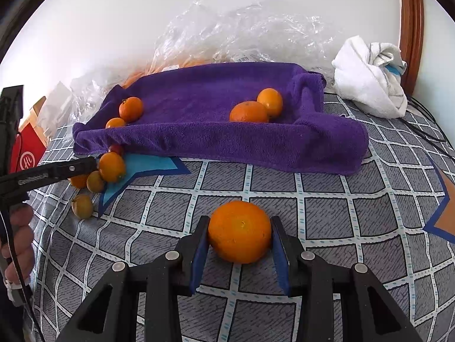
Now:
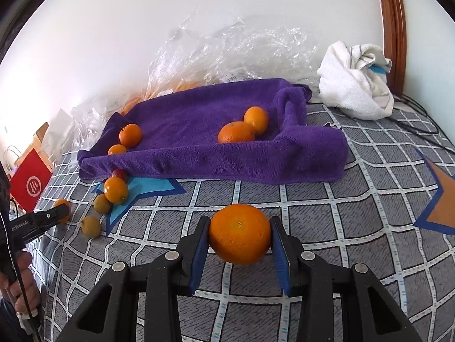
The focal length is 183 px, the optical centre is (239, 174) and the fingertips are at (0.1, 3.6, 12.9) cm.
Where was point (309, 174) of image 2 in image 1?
[325, 165]
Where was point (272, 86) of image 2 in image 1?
[286, 71]
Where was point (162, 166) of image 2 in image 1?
[166, 142]
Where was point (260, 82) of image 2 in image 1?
[274, 65]
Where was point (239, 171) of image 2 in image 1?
[252, 154]
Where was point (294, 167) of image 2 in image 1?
[311, 155]
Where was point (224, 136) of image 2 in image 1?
[237, 115]
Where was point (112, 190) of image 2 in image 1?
[107, 167]
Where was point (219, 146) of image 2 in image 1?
[233, 125]
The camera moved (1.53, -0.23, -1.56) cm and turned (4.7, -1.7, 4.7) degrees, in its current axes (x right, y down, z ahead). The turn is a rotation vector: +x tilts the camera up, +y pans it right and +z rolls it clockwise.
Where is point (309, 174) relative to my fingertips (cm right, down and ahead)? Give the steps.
Same point in image 1: (325, 165)
Lens distortion: too large to triangulate
Depth ≈ 15.9 cm
Right of the camera ≈ 6.4 cm
Down from the camera ≈ 0.0 cm
Offset = (right, down, depth) - fingertips = (6.4, 0.0, 15.9) - (0.1, 3.6, 12.9) = (6.3, -3.6, 3.0) cm
Between the fingers? no
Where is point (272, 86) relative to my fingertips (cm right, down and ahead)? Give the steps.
Same point in image 1: (286, 71)
Lens distortion: too large to triangulate
Depth ≈ 29.2 cm
Right of the camera ≈ 5.8 cm
Down from the camera ≈ -15.7 cm
Offset = (right, down, depth) - fingertips = (5.8, -15.7, 29.2) - (0.1, 3.6, 12.9) = (5.7, -19.3, 16.3) cm
Between the fingers? no
